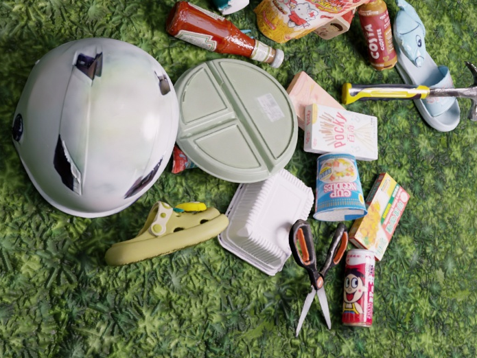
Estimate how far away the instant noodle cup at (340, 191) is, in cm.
114.0
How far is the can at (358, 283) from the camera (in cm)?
113.4
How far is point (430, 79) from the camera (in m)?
1.325
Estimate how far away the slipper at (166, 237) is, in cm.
93.0
